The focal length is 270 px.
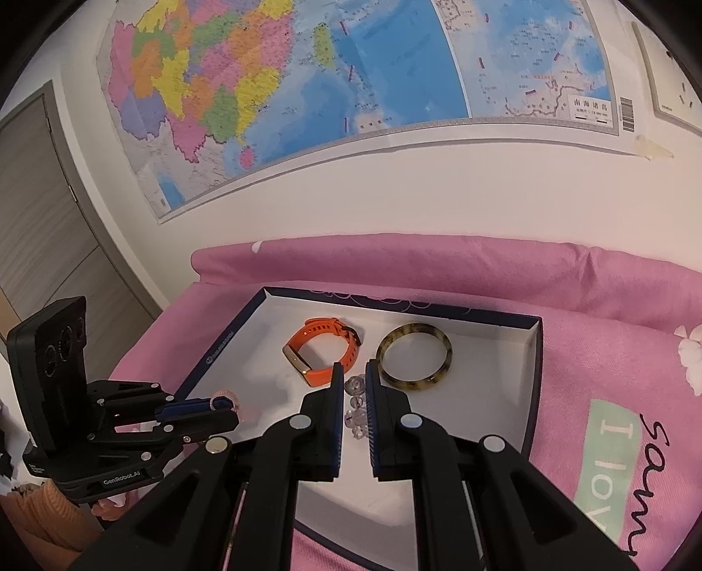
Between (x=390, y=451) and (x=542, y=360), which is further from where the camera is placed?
(x=542, y=360)

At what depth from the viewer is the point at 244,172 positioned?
1.066ft

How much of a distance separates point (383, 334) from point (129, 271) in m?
1.46

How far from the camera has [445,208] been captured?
0.24m

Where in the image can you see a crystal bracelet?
[356,410]

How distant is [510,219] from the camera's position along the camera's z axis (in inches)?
8.25

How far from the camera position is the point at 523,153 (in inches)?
6.37

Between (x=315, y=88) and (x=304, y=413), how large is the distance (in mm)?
273

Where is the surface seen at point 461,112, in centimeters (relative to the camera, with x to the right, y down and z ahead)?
(8.9, -15.6, 16.5)

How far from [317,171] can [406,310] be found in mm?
185

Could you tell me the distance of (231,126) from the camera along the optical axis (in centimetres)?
27.2

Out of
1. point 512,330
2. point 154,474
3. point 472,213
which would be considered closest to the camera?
point 154,474

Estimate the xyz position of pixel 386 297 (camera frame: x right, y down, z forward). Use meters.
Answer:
(0.029, -0.005, 0.231)

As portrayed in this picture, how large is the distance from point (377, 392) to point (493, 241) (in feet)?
0.66

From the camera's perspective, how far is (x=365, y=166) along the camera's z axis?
0.25m

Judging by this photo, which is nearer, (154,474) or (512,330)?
(154,474)

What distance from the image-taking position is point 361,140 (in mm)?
226

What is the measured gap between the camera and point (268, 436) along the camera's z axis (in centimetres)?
7.0
